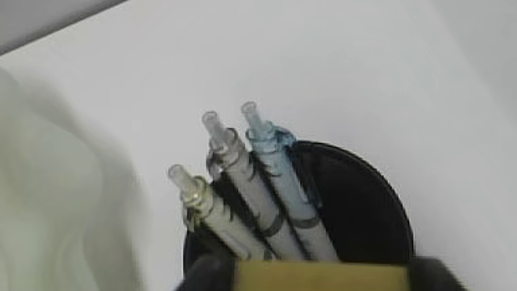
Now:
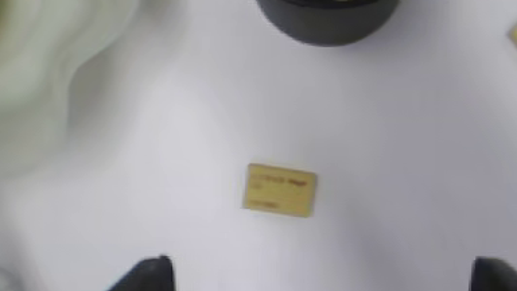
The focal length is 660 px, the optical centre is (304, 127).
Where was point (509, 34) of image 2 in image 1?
out of view
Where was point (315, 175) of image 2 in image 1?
out of view
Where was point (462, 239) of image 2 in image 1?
out of view
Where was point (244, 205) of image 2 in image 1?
out of view
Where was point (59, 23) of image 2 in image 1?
out of view
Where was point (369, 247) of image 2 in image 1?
out of view
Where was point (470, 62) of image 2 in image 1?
out of view
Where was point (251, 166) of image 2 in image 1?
out of view
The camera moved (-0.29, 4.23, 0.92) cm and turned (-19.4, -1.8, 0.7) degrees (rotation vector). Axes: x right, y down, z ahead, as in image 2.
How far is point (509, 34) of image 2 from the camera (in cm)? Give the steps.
In image 1: out of view, so can't triangulate
Estimated depth ≈ 32.1 cm
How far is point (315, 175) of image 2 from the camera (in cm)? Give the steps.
In image 1: out of view, so can't triangulate
Estimated depth ≈ 31.3 cm
